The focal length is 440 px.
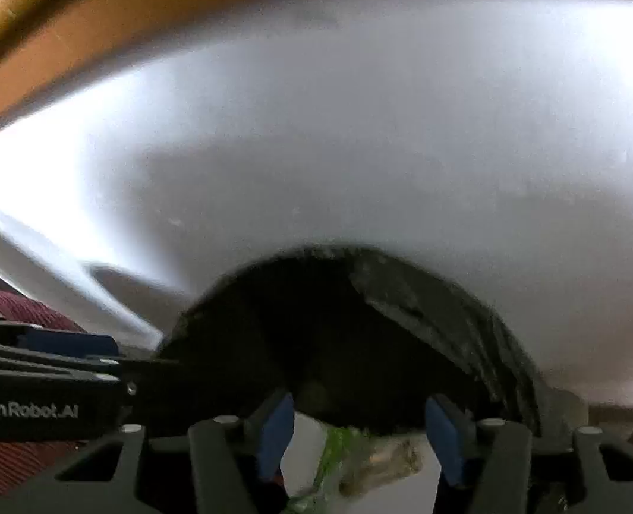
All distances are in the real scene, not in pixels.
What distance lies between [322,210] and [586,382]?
1.086ft

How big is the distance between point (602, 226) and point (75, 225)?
1.488ft

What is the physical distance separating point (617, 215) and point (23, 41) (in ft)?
1.09

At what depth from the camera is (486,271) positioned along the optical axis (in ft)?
0.94

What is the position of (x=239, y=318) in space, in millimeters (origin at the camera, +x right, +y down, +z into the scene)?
(-58, 45, 327)

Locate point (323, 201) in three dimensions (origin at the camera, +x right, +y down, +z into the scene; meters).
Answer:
(0.004, -0.035, 0.275)

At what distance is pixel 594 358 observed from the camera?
34.0 cm

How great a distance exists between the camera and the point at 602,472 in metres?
0.06

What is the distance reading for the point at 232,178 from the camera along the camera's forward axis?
0.919 feet

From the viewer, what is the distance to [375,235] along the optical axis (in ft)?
0.95

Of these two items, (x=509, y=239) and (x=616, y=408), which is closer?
(x=509, y=239)

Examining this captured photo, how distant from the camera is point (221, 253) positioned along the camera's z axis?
37.2 centimetres

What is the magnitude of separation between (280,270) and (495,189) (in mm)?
159

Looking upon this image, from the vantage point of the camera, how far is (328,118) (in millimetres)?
217

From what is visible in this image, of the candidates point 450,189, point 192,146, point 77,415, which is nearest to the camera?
point 77,415

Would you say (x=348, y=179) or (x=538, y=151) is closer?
(x=538, y=151)

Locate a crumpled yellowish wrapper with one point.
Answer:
(387, 464)

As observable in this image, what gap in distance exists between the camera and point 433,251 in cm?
28.6
